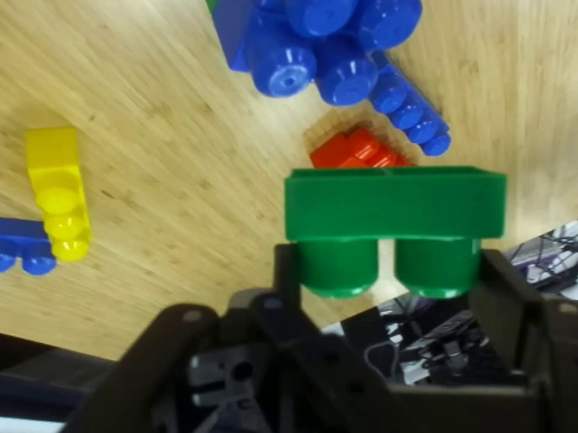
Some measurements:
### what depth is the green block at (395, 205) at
The camera is 14.3 cm from the green block at (395, 205).

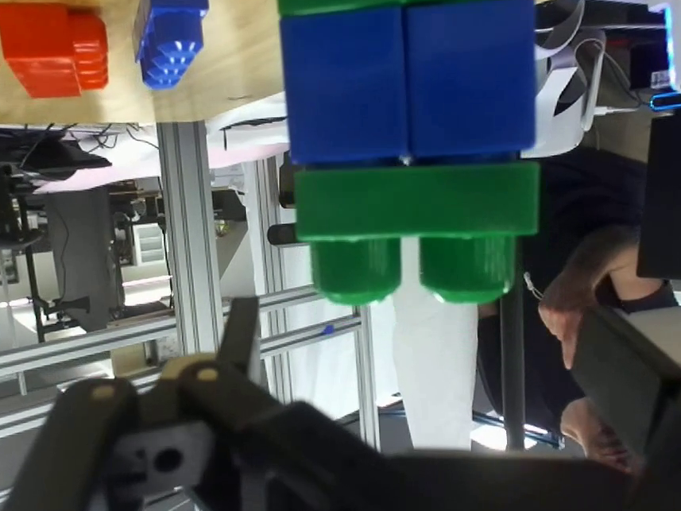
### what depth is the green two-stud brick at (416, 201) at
The camera is 15.5 cm from the green two-stud brick at (416, 201).

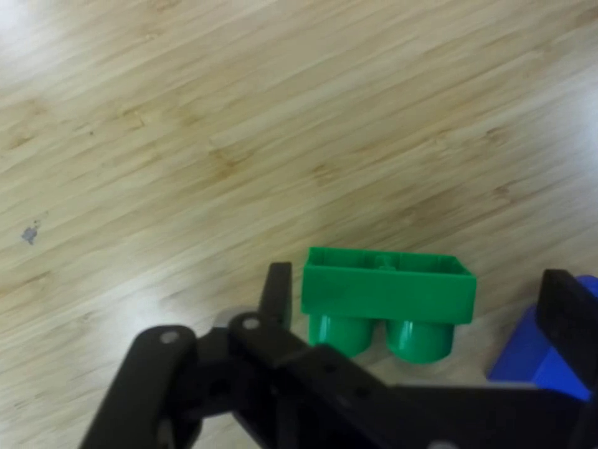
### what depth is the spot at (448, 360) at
The camera is 18.9 cm from the spot at (448, 360).

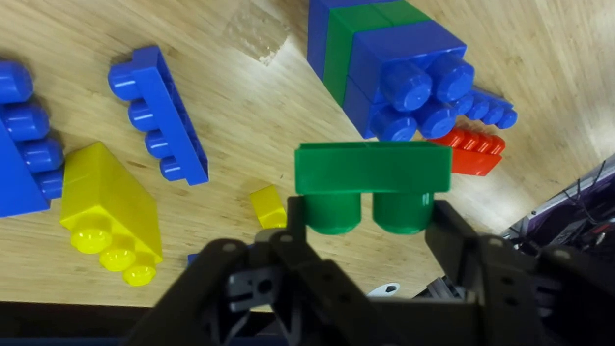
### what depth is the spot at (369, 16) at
The camera is 25.0 cm from the spot at (369, 16).

